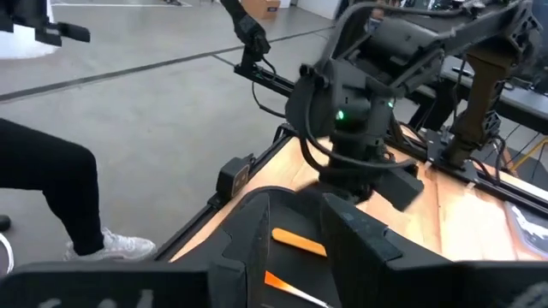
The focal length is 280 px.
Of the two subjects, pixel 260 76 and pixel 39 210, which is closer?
pixel 260 76

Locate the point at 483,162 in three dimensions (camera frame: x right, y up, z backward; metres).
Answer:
(0.547, -0.017, -0.714)

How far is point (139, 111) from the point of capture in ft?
6.816

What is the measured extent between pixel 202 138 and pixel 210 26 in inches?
120.49

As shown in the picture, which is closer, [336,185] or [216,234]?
[216,234]

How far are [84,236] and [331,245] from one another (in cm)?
109.6

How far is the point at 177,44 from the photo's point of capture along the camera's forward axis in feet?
11.098

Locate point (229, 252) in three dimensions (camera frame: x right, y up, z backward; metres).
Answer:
(-0.010, -0.022, -0.061)

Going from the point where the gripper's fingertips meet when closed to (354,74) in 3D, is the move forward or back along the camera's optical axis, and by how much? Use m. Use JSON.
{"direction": "forward", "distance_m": 0.166}

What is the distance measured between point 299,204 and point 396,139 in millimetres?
409

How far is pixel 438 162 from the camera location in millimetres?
684

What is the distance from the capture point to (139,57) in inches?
110.47

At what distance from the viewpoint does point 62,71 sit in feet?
7.343

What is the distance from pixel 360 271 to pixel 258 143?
6.892 feet

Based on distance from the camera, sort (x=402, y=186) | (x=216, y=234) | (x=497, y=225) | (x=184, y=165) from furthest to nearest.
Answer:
(x=184, y=165) → (x=497, y=225) → (x=402, y=186) → (x=216, y=234)

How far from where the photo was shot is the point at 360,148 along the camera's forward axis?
1.049ft

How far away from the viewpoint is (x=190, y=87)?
2.602 metres

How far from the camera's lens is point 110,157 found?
5.345 ft

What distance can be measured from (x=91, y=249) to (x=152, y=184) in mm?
598

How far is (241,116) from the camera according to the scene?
2.419 metres

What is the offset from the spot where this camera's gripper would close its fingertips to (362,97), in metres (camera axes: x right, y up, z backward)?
(0.082, 0.079, -0.178)

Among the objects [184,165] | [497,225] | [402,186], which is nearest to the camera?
[402,186]

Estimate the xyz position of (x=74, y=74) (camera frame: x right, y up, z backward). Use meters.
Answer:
(-1.622, 0.660, -2.239)

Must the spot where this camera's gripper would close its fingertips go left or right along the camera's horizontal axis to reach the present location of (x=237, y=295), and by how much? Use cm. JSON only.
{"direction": "left", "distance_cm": 1.8}

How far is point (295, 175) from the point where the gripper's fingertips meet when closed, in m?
0.411

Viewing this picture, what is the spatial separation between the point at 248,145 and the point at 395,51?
6.041ft

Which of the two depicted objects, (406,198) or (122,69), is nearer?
(406,198)
